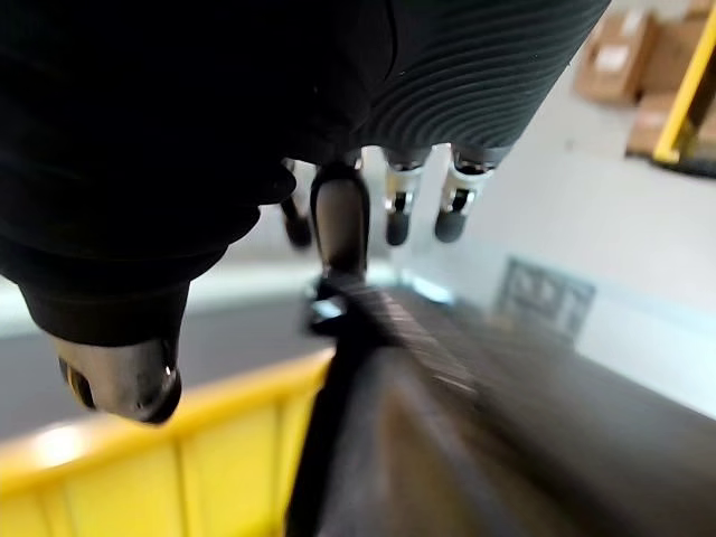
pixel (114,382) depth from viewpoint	0.087 m
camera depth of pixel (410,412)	0.066 m
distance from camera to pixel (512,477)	0.054 m
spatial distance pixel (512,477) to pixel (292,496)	0.056 m
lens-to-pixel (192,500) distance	0.493 m
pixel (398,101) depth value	0.081 m
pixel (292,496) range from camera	0.085 m
